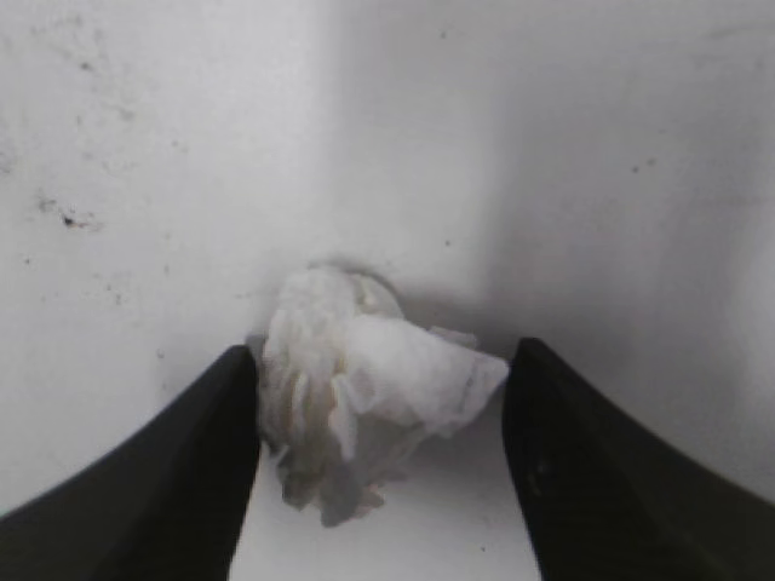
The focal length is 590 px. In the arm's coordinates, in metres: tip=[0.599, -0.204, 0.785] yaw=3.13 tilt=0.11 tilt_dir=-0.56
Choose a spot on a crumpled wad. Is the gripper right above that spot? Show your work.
Crumpled wad: at (357, 387)
Where the gripper would land: (384, 393)
Error right in the picture ≈ -0.003 m
Error up in the picture ≈ 0.008 m
Picture right, in the arm's axes = (cos(yaw), sin(yaw)) = (cos(3.13), sin(3.13)) = (-1.000, 0.012)
Picture up, in the arm's axes = (-sin(yaw), cos(yaw)) = (-0.012, -1.000)
Move = error right × picture right + error up × picture up = -0.003 × (-1.000, 0.012) + 0.008 × (-0.012, -1.000) = (0.003, -0.008) m
Target = tip + move = (0.599, -0.204) + (0.003, -0.008) = (0.602, -0.212) m
Length of the move = √(0.003² + (-0.008)²) = 0.009 m
Lined up (within 0.02 m)? 0.009 < 0.02, so yes
